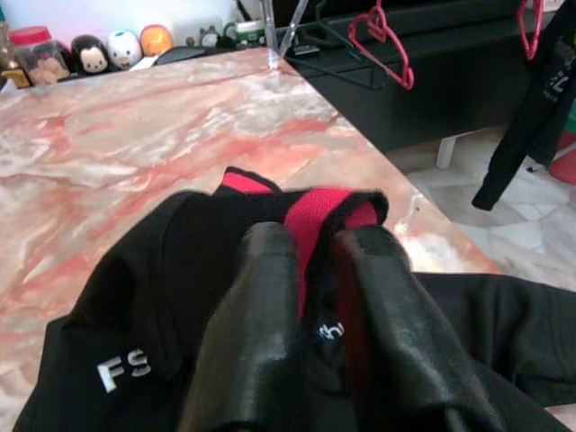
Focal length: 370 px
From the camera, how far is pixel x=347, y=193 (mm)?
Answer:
120
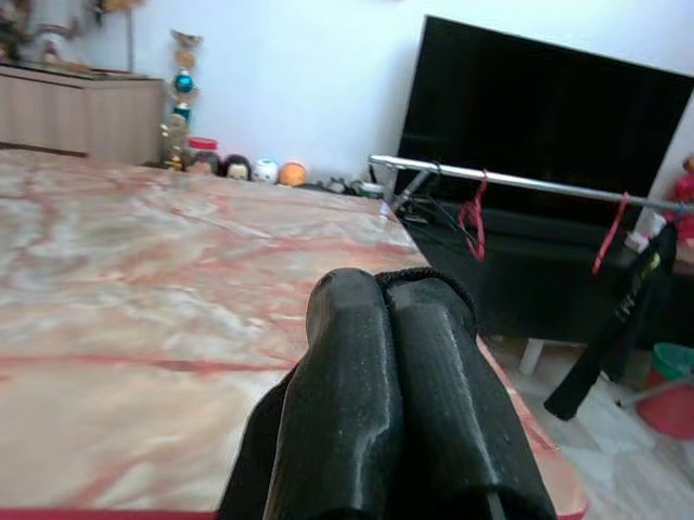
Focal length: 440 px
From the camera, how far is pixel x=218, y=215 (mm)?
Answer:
754
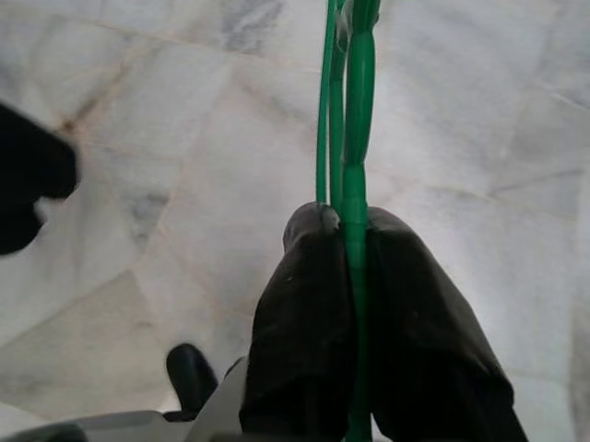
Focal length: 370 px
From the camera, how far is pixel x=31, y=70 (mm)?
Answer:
813
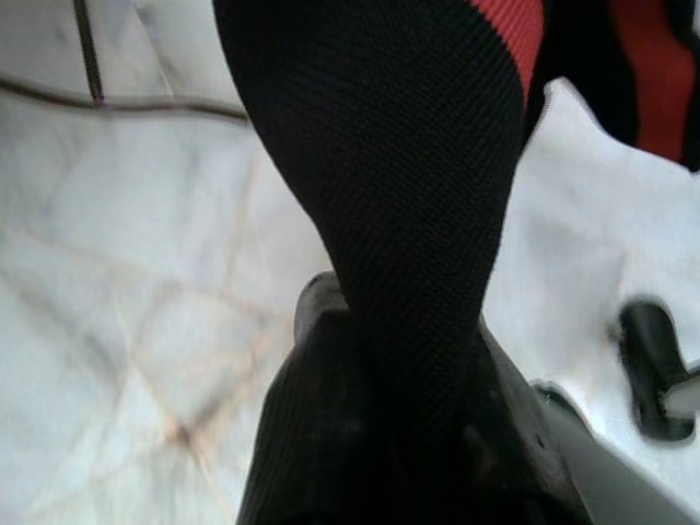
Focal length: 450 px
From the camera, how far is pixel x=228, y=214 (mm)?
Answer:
710
